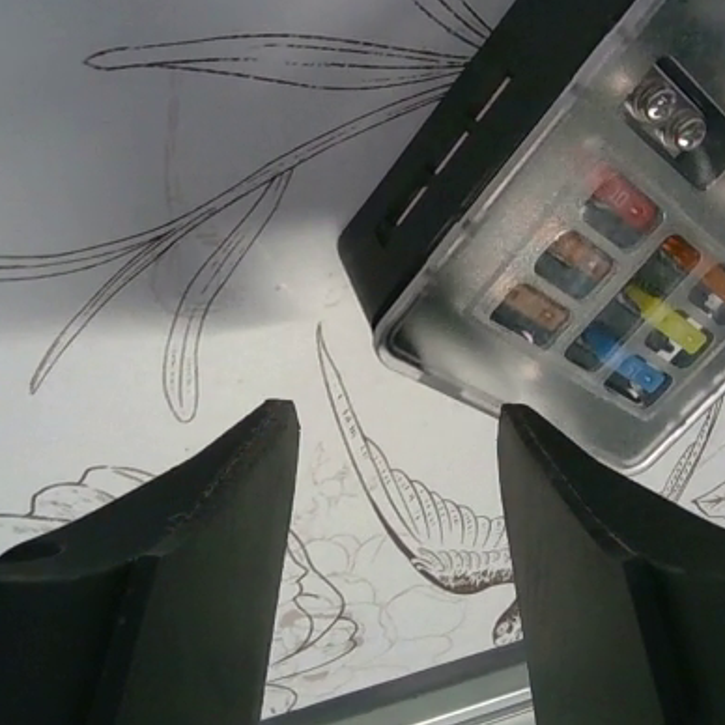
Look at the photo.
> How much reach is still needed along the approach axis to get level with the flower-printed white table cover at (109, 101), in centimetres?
3.3 cm from the fingertips.
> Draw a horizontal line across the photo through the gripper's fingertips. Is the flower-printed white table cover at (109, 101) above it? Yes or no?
Yes.
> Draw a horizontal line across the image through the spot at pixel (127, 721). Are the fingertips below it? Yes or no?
No.
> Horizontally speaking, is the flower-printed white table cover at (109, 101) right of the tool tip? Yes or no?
No.
